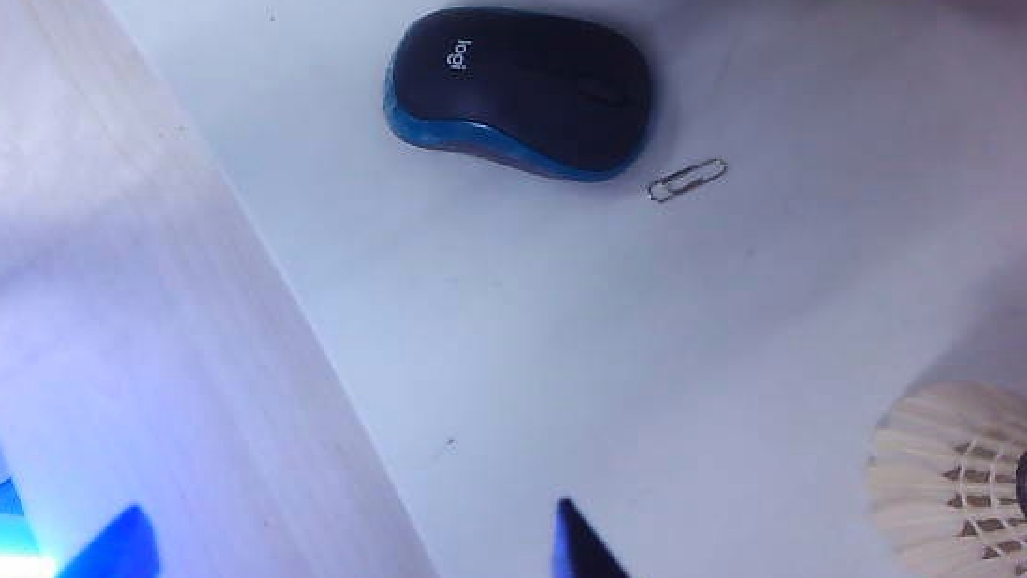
**Question:** Measuring distance in pixels from the image's bottom edge, which of the paper clip or the badminton ball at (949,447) is closer?
**Answer:** the badminton ball

**Question:** Scanning the image right to left, which of the paper clip or the mouse would the arm reach last?
**Answer:** the mouse

**Question:** If the picture were reflected across its vertical centre line, is the mouse then to the right or left of the badminton ball?
**Answer:** right

**Question:** Trading the positions of the badminton ball and the paper clip, which of them, the badminton ball or the paper clip, moves to the right?
**Answer:** the paper clip

**Question:** Rejecting the object shown lower in the frame, which of the badminton ball or the paper clip would be chosen?
**Answer:** the paper clip

